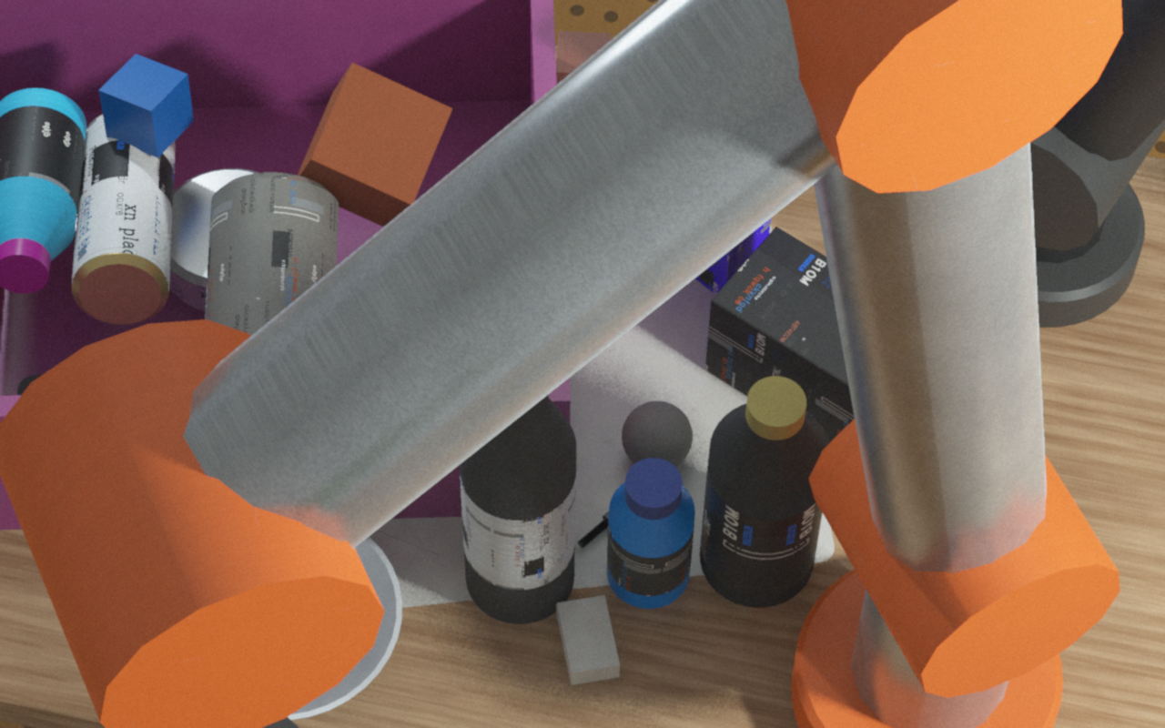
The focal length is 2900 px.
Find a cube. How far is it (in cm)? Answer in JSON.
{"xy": [146, 105], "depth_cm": 162.2}
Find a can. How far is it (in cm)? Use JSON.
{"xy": [122, 229], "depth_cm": 159.7}
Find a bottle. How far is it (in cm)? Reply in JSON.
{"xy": [37, 184], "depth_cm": 160.0}
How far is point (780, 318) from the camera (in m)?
1.60
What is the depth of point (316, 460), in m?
1.01
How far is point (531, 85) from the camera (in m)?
1.71
